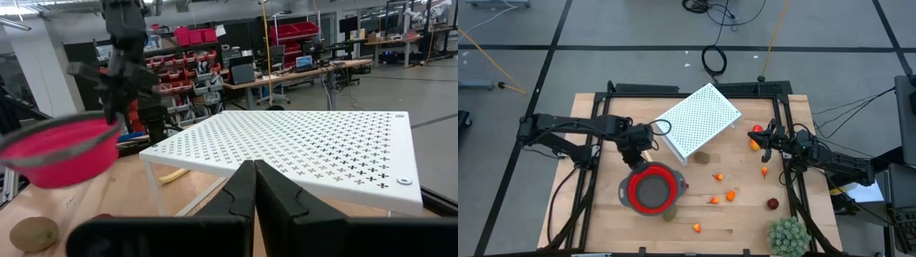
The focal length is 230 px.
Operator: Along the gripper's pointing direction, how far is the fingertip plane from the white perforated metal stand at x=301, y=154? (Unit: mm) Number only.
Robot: 129
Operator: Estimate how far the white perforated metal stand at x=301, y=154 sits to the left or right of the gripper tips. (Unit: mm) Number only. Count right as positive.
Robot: 66
